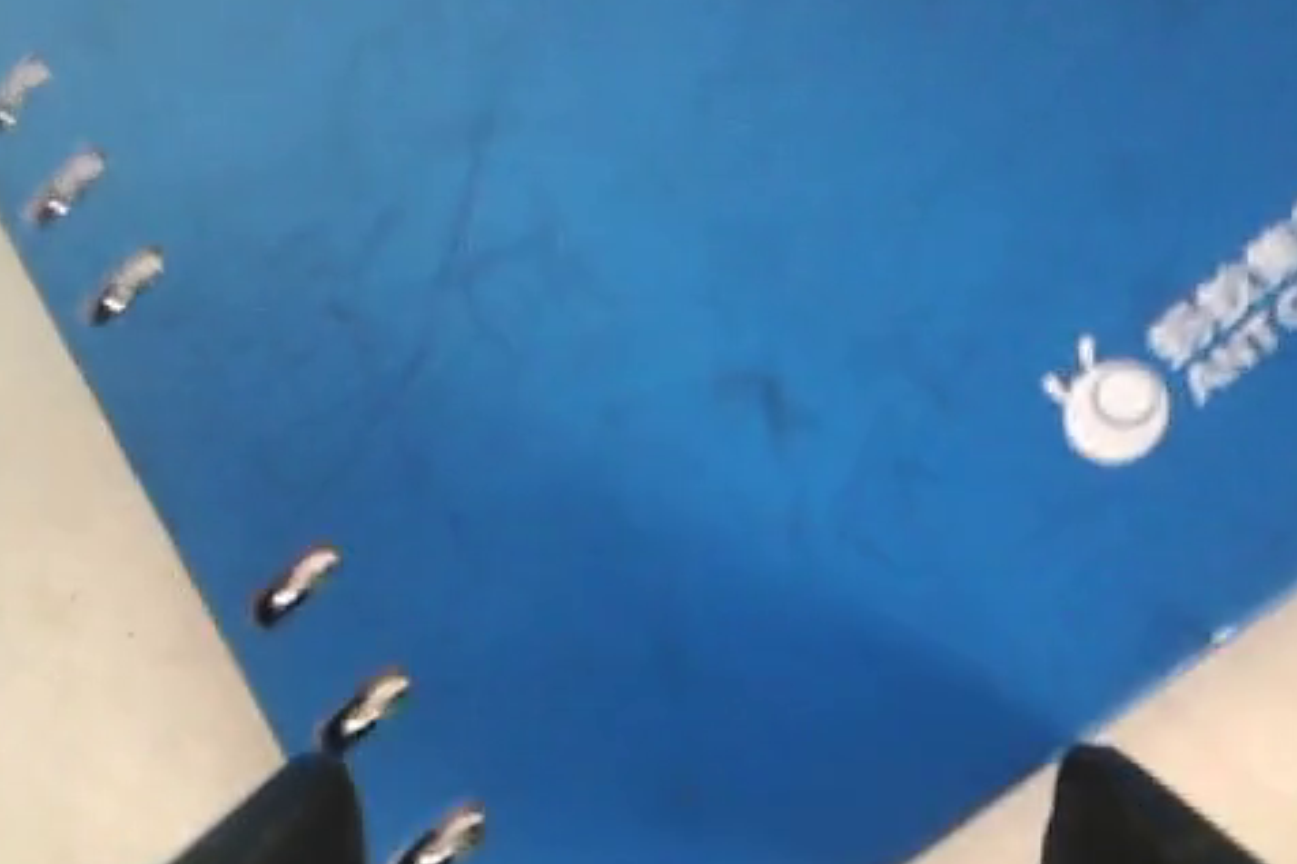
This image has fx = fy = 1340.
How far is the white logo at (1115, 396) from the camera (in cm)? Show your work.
True size ~ 1.0 cm
Endpoints: (1068, 444), (1147, 365)
Apparent size = sqrt((1147 - 1068)**2 + (444 - 365)**2) = 112 px
Distance = focal length * true size / apparent size = 1340 * 1.0 / 112 = 12.0 cm
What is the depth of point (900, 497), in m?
0.138
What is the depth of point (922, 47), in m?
0.143
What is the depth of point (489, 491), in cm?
15.9
